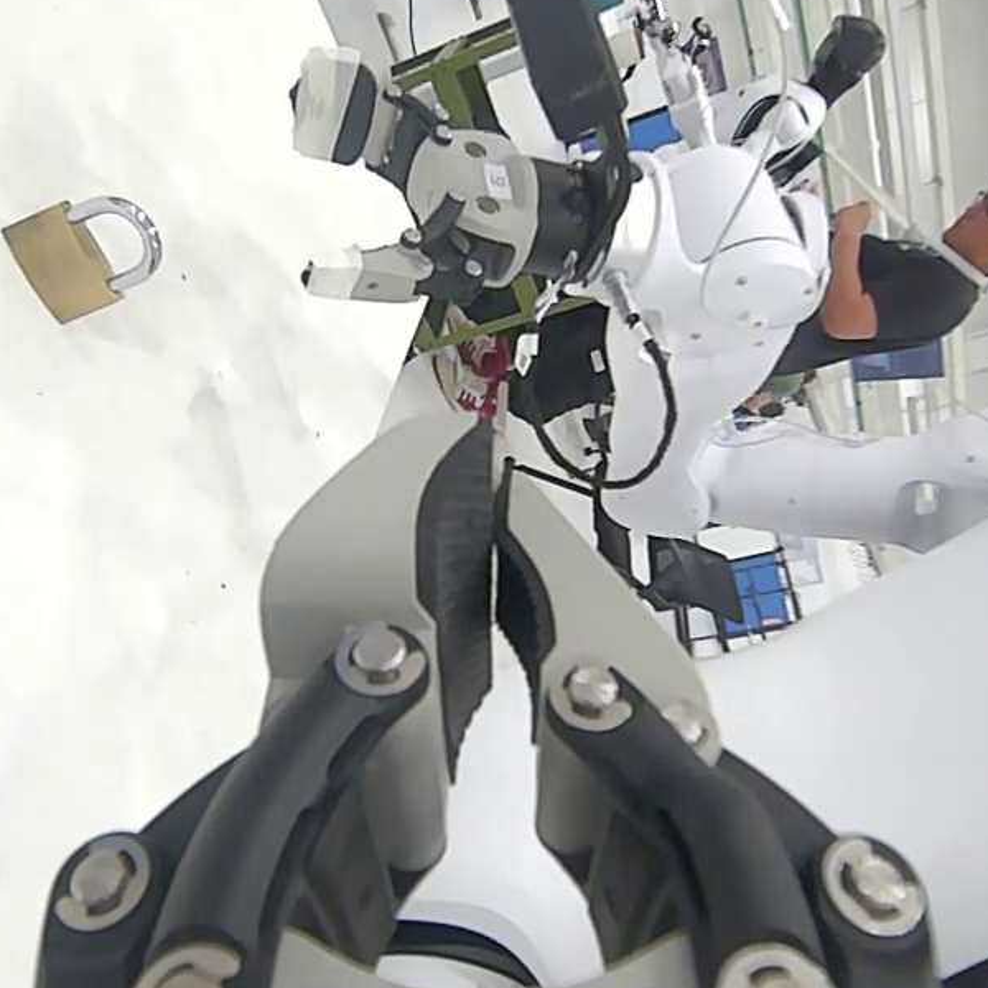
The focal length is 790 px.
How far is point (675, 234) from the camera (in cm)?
40.0
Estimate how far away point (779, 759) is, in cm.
41.6
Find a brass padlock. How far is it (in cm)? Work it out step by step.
Pixel: (55, 249)
Edges: (69, 205), (111, 303)
Span in the image = sqrt((111 - 69)^2 + (303 - 205)^2) = 107 px
Physical span ≈ 4.3 cm
Depth = focal length * physical span / span in the image = 790 * 4.3 / 107 = 31.7 cm
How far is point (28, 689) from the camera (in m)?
0.287
